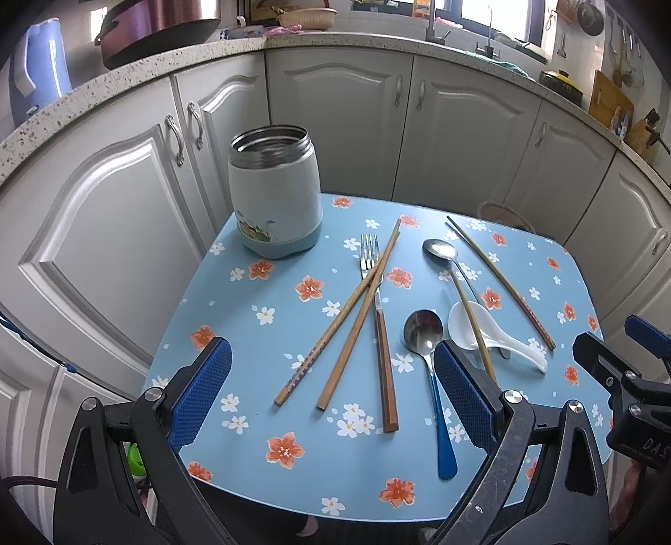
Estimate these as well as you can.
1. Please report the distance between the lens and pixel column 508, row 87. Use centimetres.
It's about 49.8 centimetres away.
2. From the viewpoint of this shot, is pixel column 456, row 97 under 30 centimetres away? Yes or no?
no
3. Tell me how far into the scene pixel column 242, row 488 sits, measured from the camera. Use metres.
It's 0.145 metres away.
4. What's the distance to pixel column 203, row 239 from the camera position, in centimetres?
Around 55.2 centimetres.
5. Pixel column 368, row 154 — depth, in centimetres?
Somewhere near 83.0 centimetres.
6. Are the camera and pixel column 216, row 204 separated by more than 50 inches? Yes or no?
no
